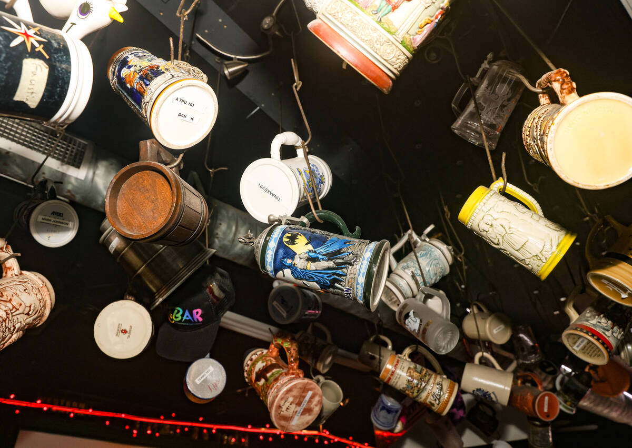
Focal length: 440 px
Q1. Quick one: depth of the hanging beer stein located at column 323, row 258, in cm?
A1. ~53.4 centimeters

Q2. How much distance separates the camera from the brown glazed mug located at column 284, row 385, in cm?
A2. ~69.7 centimeters

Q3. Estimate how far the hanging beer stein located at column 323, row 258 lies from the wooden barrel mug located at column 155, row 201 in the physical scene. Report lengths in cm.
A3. ~20.5 centimeters

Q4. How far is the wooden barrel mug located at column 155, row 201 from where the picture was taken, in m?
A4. ~0.500 meters

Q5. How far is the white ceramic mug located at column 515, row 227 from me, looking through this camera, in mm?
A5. ~565 millimeters

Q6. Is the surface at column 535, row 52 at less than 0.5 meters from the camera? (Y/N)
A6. N

